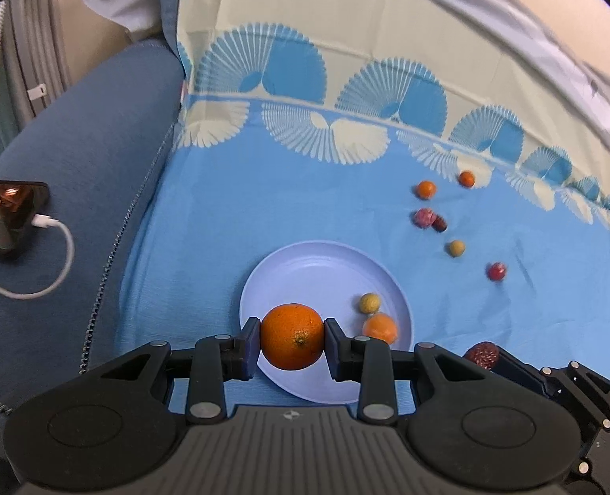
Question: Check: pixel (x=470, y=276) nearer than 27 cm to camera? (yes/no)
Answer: no

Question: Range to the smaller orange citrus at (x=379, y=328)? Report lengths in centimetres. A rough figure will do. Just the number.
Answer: 30

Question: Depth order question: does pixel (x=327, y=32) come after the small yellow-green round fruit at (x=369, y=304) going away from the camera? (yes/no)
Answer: yes

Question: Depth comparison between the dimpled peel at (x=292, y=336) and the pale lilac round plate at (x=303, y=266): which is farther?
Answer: pale lilac round plate

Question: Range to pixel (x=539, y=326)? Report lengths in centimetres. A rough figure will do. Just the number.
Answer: 37

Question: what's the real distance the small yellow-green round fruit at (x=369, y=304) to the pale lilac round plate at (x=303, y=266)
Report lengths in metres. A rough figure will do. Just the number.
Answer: 0.09

